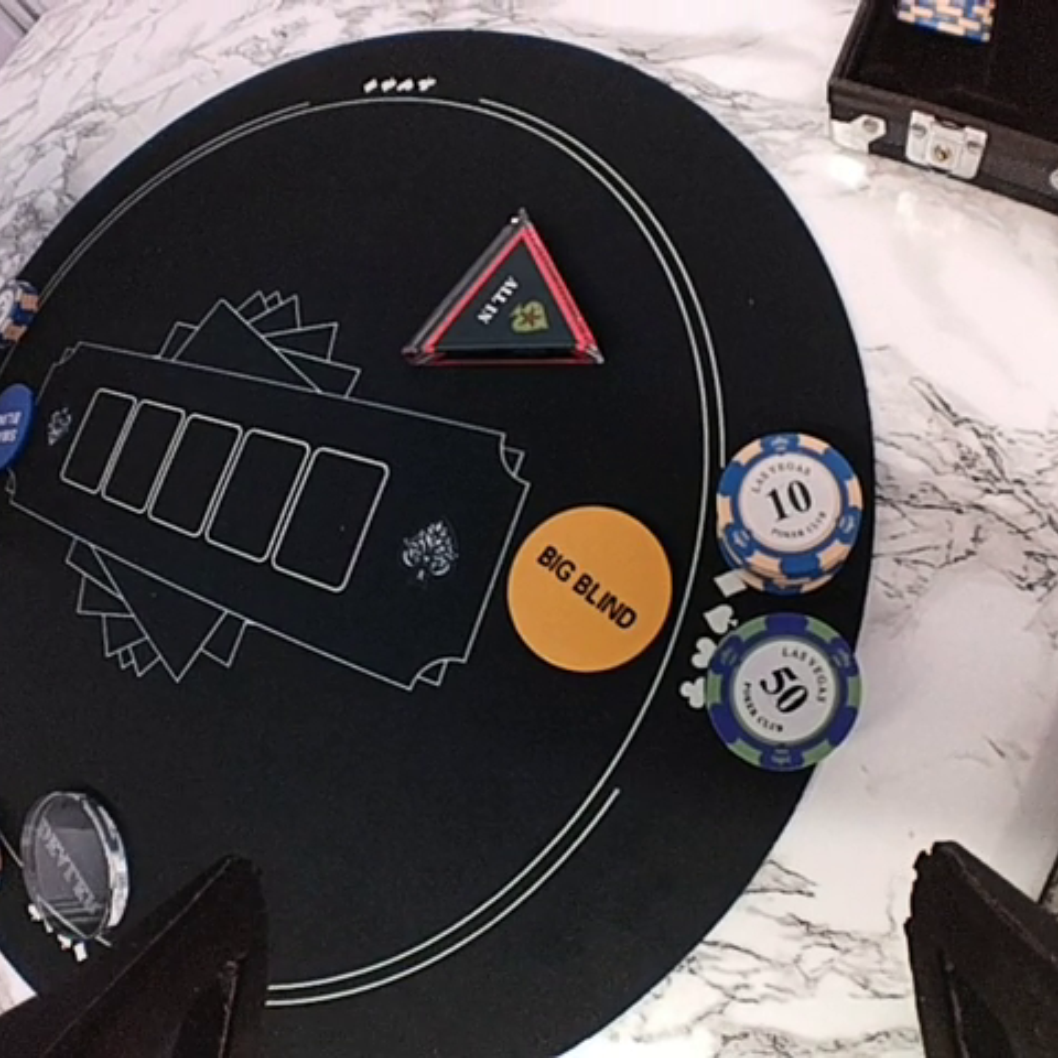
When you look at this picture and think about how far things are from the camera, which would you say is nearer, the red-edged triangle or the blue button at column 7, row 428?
the red-edged triangle

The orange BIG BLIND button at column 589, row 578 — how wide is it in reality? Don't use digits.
forty-nine millimetres

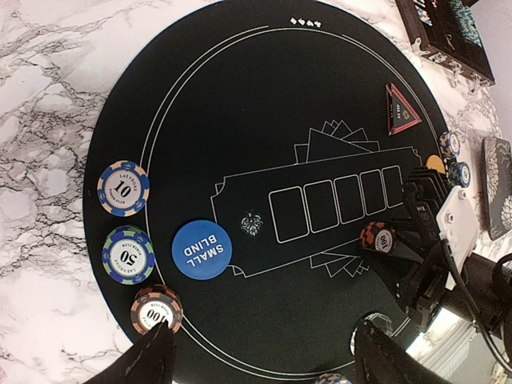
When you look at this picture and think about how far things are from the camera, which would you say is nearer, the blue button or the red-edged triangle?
the blue button

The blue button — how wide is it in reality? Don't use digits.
forty-nine millimetres

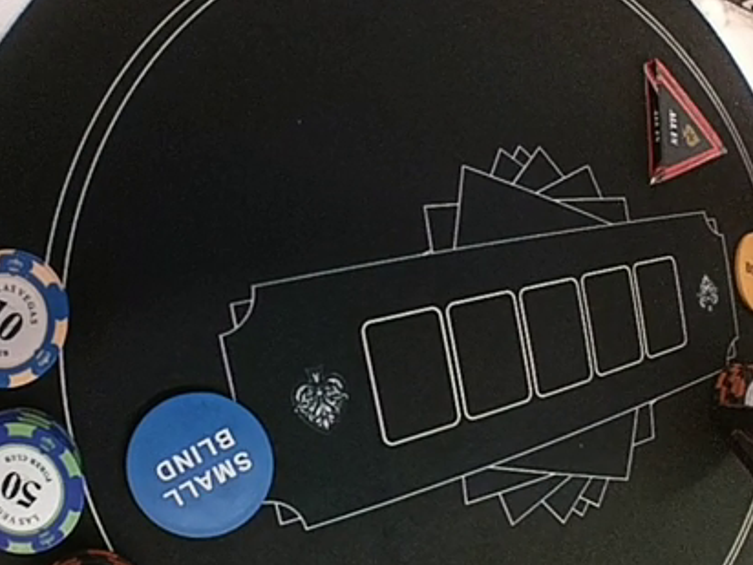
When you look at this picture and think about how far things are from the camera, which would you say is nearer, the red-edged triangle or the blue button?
the blue button

